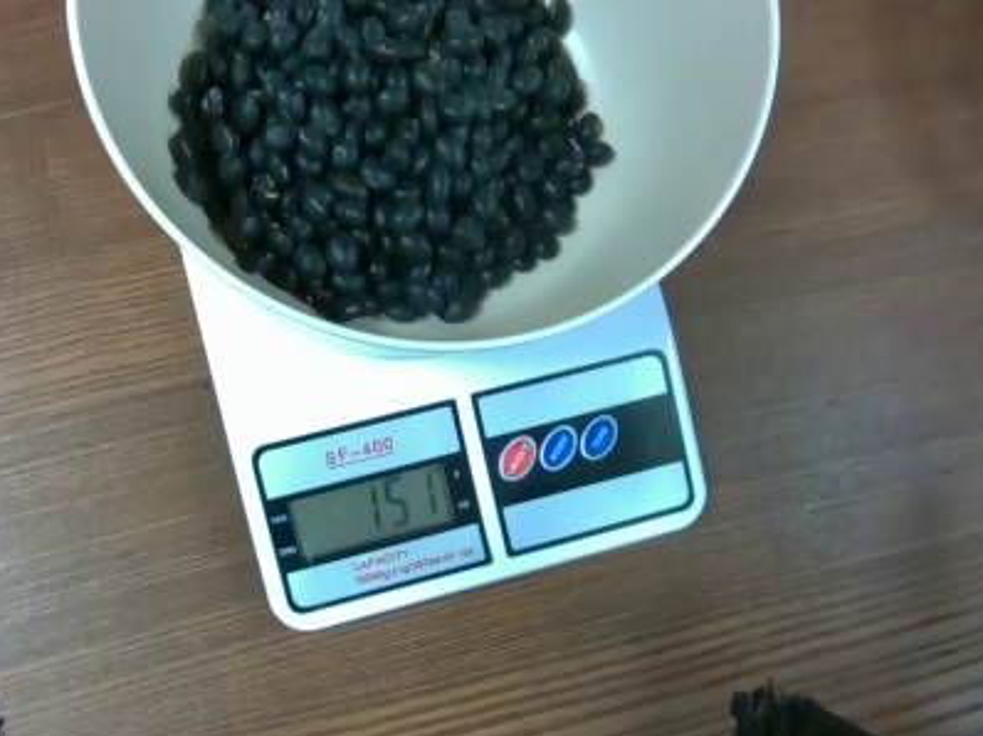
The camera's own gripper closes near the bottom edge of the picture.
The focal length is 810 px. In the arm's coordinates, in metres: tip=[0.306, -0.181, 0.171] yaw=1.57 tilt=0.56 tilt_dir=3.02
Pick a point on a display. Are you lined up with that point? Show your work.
Display: pixel (389, 507)
Spot straight below the gripper: (346, 600)
Offset right in the image ≈ 0.013 m
Offset up in the image ≈ 0.030 m
Image right, in the arm's axes = (cos(yaw), sin(yaw)) = (cos(1.57), sin(1.57)) = (0.001, 1.000)
Image up, in the arm's axes = (-sin(yaw), cos(yaw)) = (-1.000, 0.001)
Move = offset right × image right + offset up × image up = 0.013 × (0.001, 1.000) + 0.030 × (-1.000, 0.001) = (-0.030, 0.013) m
Target = tip + move = (0.306, -0.181) + (-0.030, 0.013) = (0.276, -0.168) m
Distance to move = √((-0.030)² + 0.013²) = 0.033 m
Lined up (within 0.02 m)? 0.033 ≥ 0.02, so no
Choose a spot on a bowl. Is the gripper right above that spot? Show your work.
Bowl: pixel (677, 58)
Spot straight below the gripper: (346, 600)
Offset right in the image ≈ 0.089 m
Offset up in the image ≈ 0.156 m
Image right, in the arm's axes = (cos(yaw), sin(yaw)) = (cos(1.57), sin(1.57)) = (0.001, 1.000)
Image up, in the arm's axes = (-sin(yaw), cos(yaw)) = (-1.000, 0.001)
Move = offset right × image right + offset up × image up = 0.089 × (0.001, 1.000) + 0.156 × (-1.000, 0.001) = (-0.156, 0.089) m
Target = tip + move = (0.306, -0.181) + (-0.156, 0.089) = (0.150, -0.092) m
Distance to move = √((-0.156)² + 0.089²) = 0.180 m
Lined up (within 0.02 m)? 0.180 ≥ 0.02, so no
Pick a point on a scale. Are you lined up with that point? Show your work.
Scale: pixel (443, 477)
Spot straight below the gripper: (346, 600)
Offset right in the image ≈ 0.031 m
Offset up in the image ≈ 0.040 m
Image right, in the arm's axes = (cos(yaw), sin(yaw)) = (cos(1.57), sin(1.57)) = (0.001, 1.000)
Image up, in the arm's axes = (-sin(yaw), cos(yaw)) = (-1.000, 0.001)
Move = offset right × image right + offset up × image up = 0.031 × (0.001, 1.000) + 0.040 × (-1.000, 0.001) = (-0.040, 0.031) m
Target = tip + move = (0.306, -0.181) + (-0.040, 0.031) = (0.266, -0.150) m
Distance to move = √((-0.040)² + 0.031²) = 0.051 m
Lined up (within 0.02 m)? 0.051 ≥ 0.02, so no
